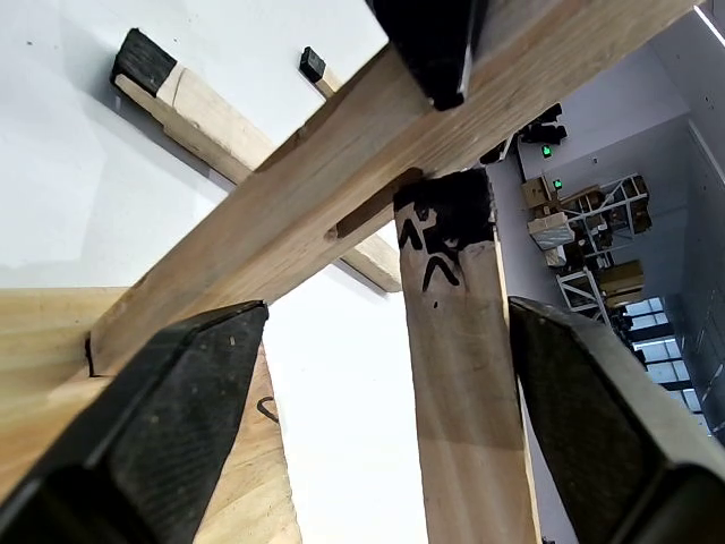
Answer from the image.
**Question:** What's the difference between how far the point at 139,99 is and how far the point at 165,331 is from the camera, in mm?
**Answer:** Roughly 100 mm.

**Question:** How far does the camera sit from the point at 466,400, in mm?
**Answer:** Roughly 84 mm.

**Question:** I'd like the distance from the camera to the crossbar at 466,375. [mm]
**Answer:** Roughly 83 mm.

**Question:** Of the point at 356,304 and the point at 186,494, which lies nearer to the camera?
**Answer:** The point at 186,494.

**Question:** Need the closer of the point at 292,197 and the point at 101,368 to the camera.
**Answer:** The point at 292,197.

